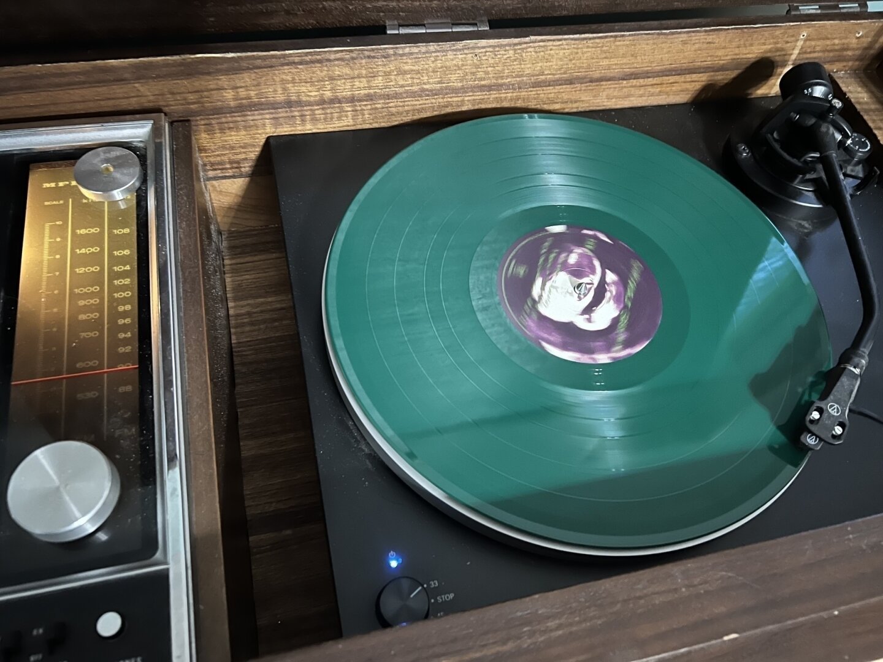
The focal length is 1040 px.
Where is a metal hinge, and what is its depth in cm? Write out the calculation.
Location: (436, 26)
Endpoints: (387, 28), (487, 25)
Apparent size = sqrt((487 - 387)**2 + (28 - 25)**2) = 100 px
True size ~ 6.4 cm
Distance from the camera = focal length * true size / apparent size = 1040 * 6.4 / 100 = 66.6 cm
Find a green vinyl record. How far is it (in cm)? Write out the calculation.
Location: (574, 334)
Endpoints: (337, 232), (804, 453)
Apparent size = sqrt((804 - 337)**2 + (453 - 232)**2) = 517 px
True size ~ 29.4 cm
Distance from the camera = focal length * true size / apparent size = 1040 * 29.4 / 517 = 59.1 cm
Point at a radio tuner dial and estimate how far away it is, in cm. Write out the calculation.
Location: (62, 491)
Endpoints: (10, 512), (116, 471)
Apparent size = sqrt((116 - 10)**2 + (512 - 471)**2) = 114 px
True size ~ 5.3 cm
Distance from the camera = focal length * true size / apparent size = 1040 * 5.3 / 114 = 48.4 cm
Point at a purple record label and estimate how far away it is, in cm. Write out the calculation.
Location: (580, 294)
Endpoints: (501, 262), (658, 327)
Apparent size = sqrt((658 - 501)**2 + (327 - 262)**2) = 170 px
True size ~ 10.3 cm
Distance from the camera = focal length * true size / apparent size = 1040 * 10.3 / 170 = 63.0 cm
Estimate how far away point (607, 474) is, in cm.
54.5
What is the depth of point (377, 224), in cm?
60.4
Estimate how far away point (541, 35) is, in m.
0.658
